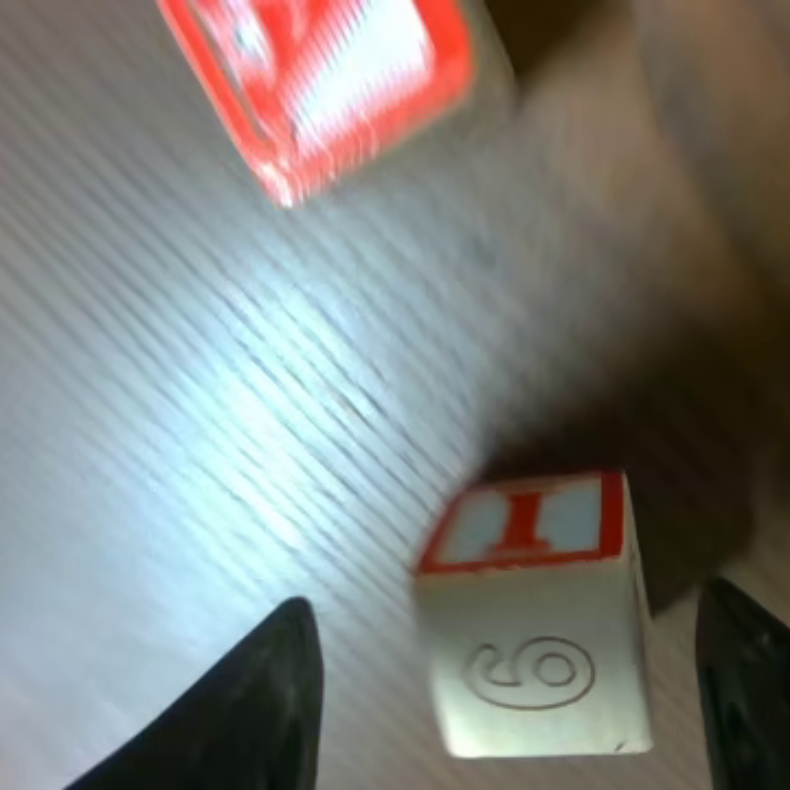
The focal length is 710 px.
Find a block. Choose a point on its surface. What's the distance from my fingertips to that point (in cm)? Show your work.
Where the fingertips would meet: pixel (487, 652), depth ≈ 9.5 cm
Block: pixel (527, 573), depth ≈ 9.0 cm
Ahead = object depth - fingertip depth = 9.0 - 9.5 = -0.5 cm
Right of the fingertips ≈ 0.5 cm
Down from the fingertips ≈ -1.2 cm
Total distance = √(ahead² + right² + down²) = √((-0.5)² + 0.5² + (-1.2)²) = 1.4 cm
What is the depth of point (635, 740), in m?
0.094
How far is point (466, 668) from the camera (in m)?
0.096
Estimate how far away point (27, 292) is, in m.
0.126
